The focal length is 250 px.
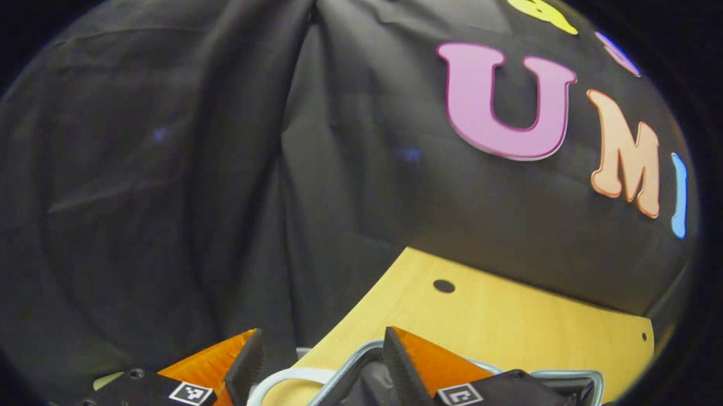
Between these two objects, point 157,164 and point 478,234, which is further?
point 478,234

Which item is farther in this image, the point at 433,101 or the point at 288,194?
the point at 288,194

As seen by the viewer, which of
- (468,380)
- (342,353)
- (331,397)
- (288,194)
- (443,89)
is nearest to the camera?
(468,380)

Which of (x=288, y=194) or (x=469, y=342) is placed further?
(x=288, y=194)

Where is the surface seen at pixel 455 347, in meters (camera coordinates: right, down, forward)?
(0.163, 0.256, 0.315)

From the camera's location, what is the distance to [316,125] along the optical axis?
1.999 feet

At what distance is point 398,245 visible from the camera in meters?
0.640

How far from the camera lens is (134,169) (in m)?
0.331

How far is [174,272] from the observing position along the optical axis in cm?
44.2

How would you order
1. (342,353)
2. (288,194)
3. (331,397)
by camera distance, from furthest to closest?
(288,194) → (342,353) → (331,397)

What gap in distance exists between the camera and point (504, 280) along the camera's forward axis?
0.528 meters

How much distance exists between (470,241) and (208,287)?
69.9cm

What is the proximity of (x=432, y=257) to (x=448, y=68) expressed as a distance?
0.526 meters

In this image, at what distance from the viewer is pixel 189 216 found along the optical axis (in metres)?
0.467

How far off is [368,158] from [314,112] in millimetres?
198

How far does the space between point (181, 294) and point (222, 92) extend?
22.77 inches

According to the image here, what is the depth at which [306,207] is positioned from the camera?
70.0cm

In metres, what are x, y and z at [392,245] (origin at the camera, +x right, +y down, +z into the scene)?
(0.085, 0.125, 0.645)

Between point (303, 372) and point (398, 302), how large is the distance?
0.251 m

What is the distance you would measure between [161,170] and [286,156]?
349 mm

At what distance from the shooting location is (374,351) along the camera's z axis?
250 mm

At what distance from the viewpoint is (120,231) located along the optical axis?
0.319 metres

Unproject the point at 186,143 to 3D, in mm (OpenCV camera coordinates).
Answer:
(-368, -161, 424)
